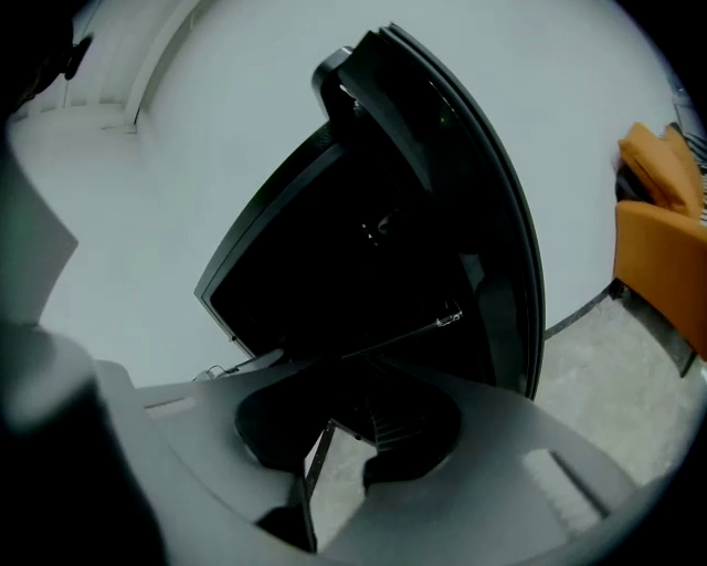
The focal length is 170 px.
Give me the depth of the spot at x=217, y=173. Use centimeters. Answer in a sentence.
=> The camera is separated from the spot at x=217, y=173 by 52.0 cm.
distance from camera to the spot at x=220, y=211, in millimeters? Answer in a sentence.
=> The spot at x=220, y=211 lies at roughly 597 mm from the camera.
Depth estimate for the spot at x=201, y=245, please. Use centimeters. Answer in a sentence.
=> The distance between the lens and the spot at x=201, y=245 is 70.1 cm.
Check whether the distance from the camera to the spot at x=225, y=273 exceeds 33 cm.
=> No
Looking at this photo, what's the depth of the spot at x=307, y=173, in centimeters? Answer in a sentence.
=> The spot at x=307, y=173 lies at roughly 12.5 cm from the camera.
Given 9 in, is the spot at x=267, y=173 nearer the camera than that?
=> No
